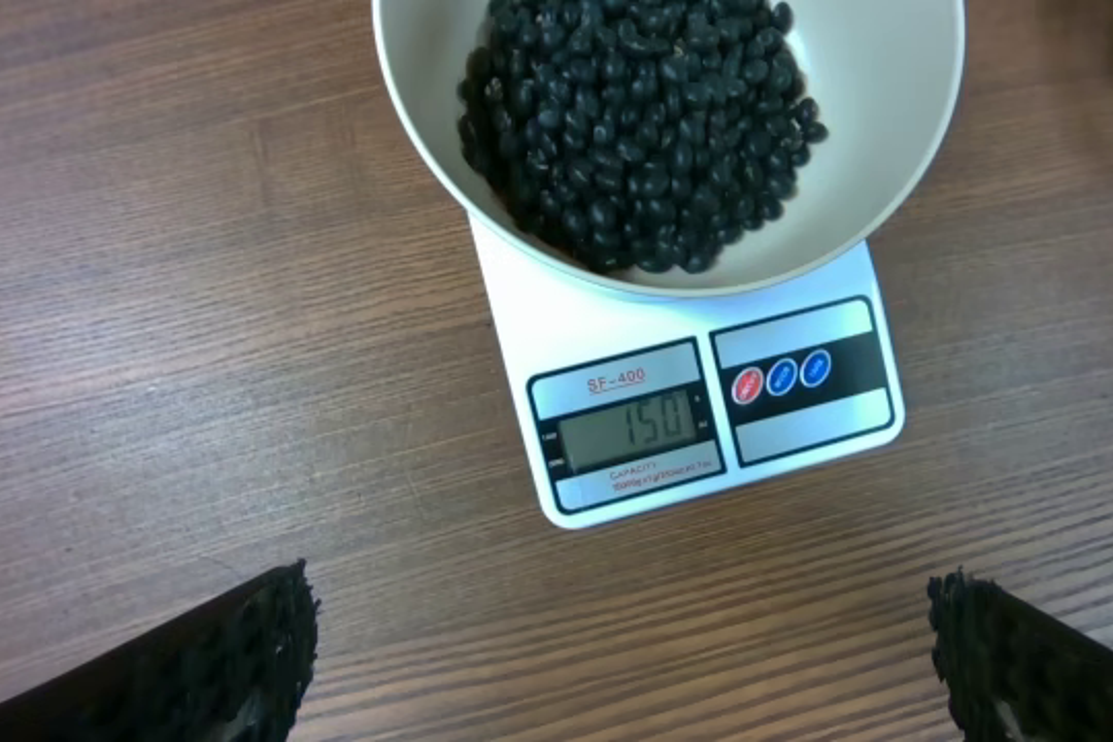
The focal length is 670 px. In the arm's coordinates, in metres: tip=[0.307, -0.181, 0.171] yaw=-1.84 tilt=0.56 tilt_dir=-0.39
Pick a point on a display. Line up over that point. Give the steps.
Display: pixel (613, 433)
Spot straight below the gripper: (605, 502)
Error right in the picture ≈ 0.003 m
Error up in the picture ≈ 0.027 m
Picture right, in the arm's axes = (cos(yaw), sin(yaw)) = (cos(-1.84), sin(-1.84)) = (-0.266, -0.964)
Picture up, in the arm's axes = (-sin(yaw), cos(yaw)) = (0.964, -0.266)
Move = error right × picture right + error up × picture up = 0.003 × (-0.266, -0.964) + 0.027 × (0.964, -0.266) = (0.025, -0.010) m
New position = tip + move = (0.307, -0.181) + (0.025, -0.010) = (0.332, -0.191) m
Length of the move = √(0.025² + (-0.010)²) = 0.027 m
Lined up already (within 0.02 m)? 0.027 ≥ 0.02, so no
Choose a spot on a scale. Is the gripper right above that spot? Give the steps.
Scale: pixel (687, 394)
Spot straight below the gripper: (605, 502)
Error right in the picture ≈ 0.032 m
Error up in the picture ≈ 0.042 m
Picture right, in the arm's axes = (cos(yaw), sin(yaw)) = (cos(-1.84), sin(-1.84)) = (-0.266, -0.964)
Picture up, in the arm's axes = (-sin(yaw), cos(yaw)) = (0.964, -0.266)
Move = error right × picture right + error up × picture up = 0.032 × (-0.266, -0.964) + 0.042 × (0.964, -0.266) = (0.032, -0.042) m
New position = tip + move = (0.307, -0.181) + (0.032, -0.042) = (0.339, -0.223) m
Length of the move = √(0.032² + (-0.042)²) = 0.053 m
Lined up (within 0.02 m)? 0.053 ≥ 0.02, so no
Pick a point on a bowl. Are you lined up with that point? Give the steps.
Bowl: pixel (879, 48)
Spot straight below the gripper: (605, 502)
Error right in the picture ≈ 0.088 m
Error up in the picture ≈ 0.157 m
Picture right, in the arm's axes = (cos(yaw), sin(yaw)) = (cos(-1.84), sin(-1.84)) = (-0.266, -0.964)
Picture up, in the arm's axes = (-sin(yaw), cos(yaw)) = (0.964, -0.266)
Move = error right × picture right + error up × picture up = 0.088 × (-0.266, -0.964) + 0.157 × (0.964, -0.266) = (0.128, -0.127) m
New position = tip + move = (0.307, -0.181) + (0.128, -0.127) = (0.435, -0.308) m
Length of the move = √(0.128² + (-0.127)²) = 0.180 m
Lined up (within 0.02 m)? 0.180 ≥ 0.02, so no
